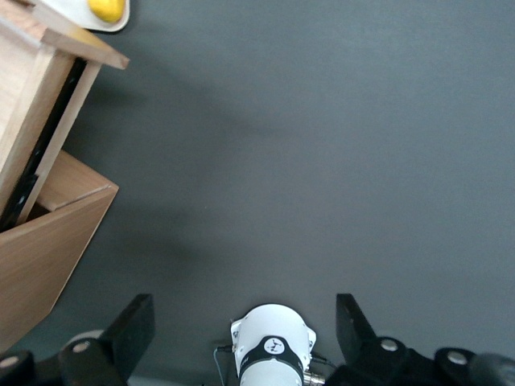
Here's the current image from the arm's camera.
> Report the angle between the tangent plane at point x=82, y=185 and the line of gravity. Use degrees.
4
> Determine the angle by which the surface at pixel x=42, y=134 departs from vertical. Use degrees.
5
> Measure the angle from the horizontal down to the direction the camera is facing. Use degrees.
75
